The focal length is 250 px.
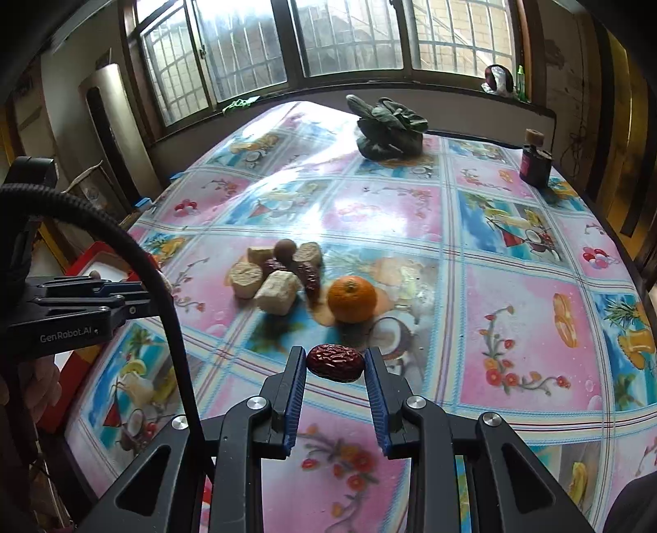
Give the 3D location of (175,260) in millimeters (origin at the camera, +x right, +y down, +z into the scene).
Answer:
(-196, -38, 274)

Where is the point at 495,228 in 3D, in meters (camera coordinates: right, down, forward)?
(0.175, -0.067, 0.223)

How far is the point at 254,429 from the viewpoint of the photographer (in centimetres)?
7.0

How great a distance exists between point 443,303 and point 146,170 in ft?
7.08

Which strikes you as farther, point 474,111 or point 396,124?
point 474,111

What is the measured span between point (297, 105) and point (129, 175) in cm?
163.1

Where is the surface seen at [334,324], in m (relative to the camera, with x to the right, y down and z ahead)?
(0.002, 0.024, 0.179)

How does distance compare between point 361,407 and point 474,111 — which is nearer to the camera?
point 361,407

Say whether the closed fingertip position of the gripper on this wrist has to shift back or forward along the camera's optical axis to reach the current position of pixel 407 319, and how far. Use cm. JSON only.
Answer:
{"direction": "forward", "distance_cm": 4.3}

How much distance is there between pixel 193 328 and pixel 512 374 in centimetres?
24.8

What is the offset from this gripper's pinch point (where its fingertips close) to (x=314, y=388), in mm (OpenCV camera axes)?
(-11, 24, 20)

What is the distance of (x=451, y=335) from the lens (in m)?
0.16

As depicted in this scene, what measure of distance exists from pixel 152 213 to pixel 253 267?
1.051ft

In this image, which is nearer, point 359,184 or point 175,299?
point 175,299

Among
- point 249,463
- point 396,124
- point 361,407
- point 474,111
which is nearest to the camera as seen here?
point 249,463

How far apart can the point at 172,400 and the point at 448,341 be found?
0.665 feet

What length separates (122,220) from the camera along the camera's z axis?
1333 millimetres

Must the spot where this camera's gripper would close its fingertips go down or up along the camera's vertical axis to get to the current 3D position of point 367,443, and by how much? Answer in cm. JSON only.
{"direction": "down", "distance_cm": 4.8}

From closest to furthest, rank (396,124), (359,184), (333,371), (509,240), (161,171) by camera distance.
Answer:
(333,371), (509,240), (359,184), (396,124), (161,171)

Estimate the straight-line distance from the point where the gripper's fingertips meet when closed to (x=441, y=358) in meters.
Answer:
0.07

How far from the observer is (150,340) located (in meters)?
0.19

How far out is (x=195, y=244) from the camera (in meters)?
0.29

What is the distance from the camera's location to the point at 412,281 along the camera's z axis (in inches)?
7.65

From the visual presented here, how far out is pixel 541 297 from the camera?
158 millimetres

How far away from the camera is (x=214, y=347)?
0.587 ft

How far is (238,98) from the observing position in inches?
47.54

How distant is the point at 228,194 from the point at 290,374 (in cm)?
36.8
